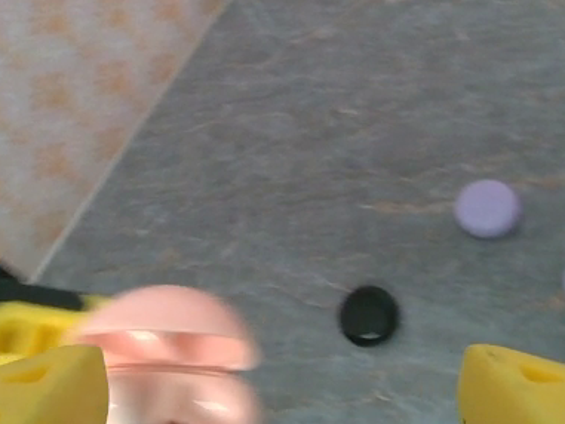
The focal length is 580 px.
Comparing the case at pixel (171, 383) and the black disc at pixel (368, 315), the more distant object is the black disc.
